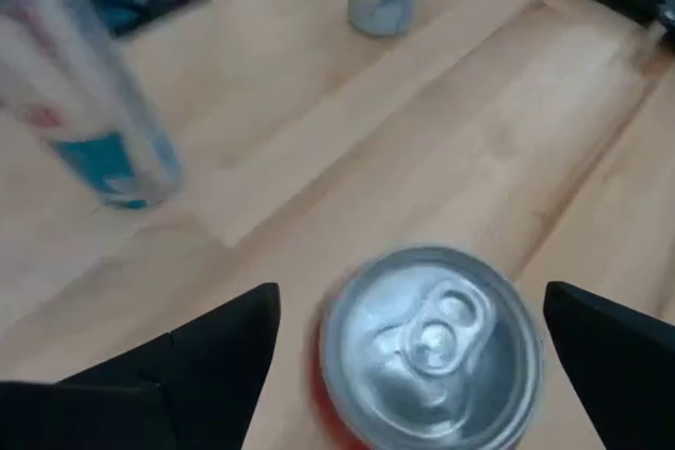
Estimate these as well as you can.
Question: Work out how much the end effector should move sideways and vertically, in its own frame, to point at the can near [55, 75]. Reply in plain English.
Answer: To center the can near [55, 75] on the tool axis, the gripper moves 139 mm left and 56 mm up.

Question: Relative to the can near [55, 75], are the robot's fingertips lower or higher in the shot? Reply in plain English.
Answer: The robot's fingertips are lower in the shot.

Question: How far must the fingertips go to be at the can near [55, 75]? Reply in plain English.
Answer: The can near [55, 75] is located 167 mm from the end effector's fingertips.

